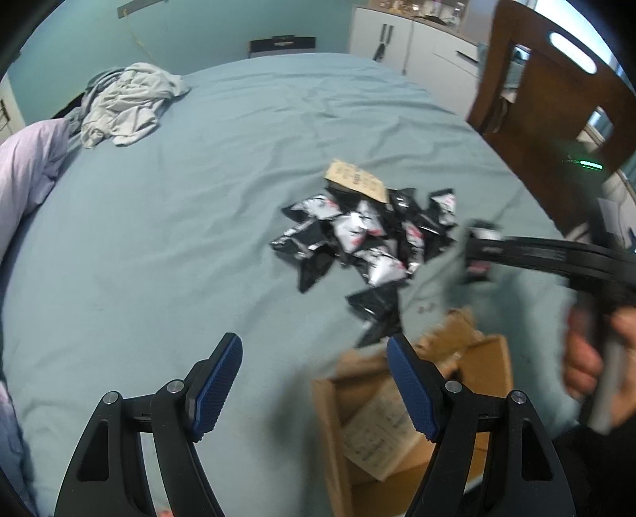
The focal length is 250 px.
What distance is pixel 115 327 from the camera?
20.3cm

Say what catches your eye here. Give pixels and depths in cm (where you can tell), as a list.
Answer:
- brown wooden chair (553, 100)
- lilac duvet (28, 167)
- clear packet (378, 434)
- box (404, 500)
- tan flat packet (356, 185): 26.6 cm

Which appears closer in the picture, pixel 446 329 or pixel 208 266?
pixel 446 329

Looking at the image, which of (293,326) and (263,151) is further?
(263,151)

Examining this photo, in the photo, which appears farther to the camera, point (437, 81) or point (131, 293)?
point (437, 81)

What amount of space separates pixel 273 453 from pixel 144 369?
0.15 metres

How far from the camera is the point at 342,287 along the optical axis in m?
0.25

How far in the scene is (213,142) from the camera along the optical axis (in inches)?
13.24

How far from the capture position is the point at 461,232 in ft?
0.98

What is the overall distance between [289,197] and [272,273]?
0.340 ft

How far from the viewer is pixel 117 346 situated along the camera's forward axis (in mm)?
195

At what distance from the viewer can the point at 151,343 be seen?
0.20 m

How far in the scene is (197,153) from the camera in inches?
12.71

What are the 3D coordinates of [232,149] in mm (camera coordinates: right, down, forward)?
(-127, -185, 328)

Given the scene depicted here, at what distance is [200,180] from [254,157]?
8.5cm

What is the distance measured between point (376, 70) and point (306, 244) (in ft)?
2.31

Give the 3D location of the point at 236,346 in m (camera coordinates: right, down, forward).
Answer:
(-0.036, 0.034, 0.104)

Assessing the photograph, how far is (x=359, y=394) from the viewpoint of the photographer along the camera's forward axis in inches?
8.05
